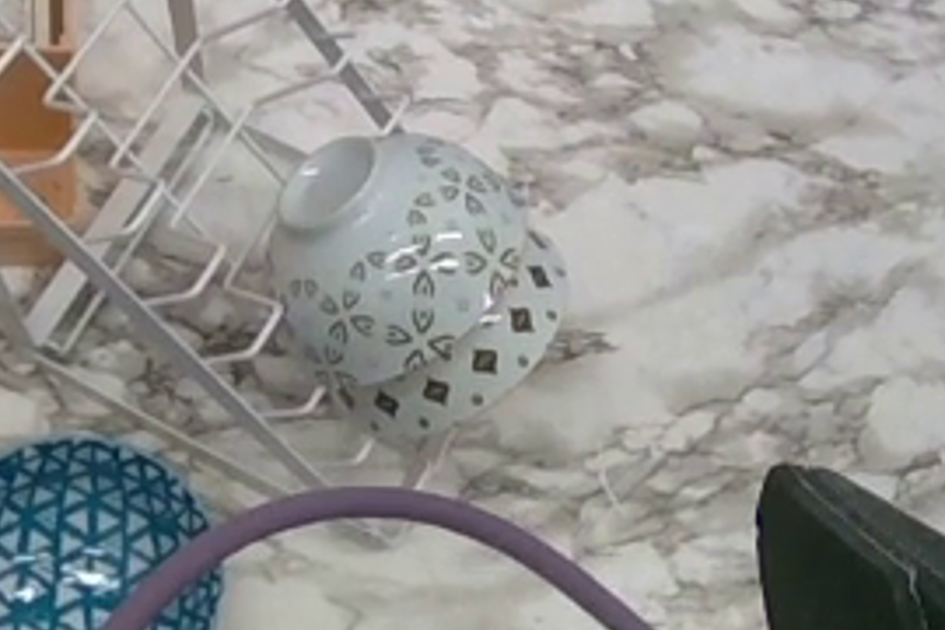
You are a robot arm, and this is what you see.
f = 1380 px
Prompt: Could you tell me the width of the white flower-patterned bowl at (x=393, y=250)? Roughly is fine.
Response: 10 centimeters

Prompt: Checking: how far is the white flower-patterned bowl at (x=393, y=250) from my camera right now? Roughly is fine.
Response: 52 centimeters

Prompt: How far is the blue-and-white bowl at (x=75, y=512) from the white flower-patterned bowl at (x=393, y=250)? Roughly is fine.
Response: 18 centimeters

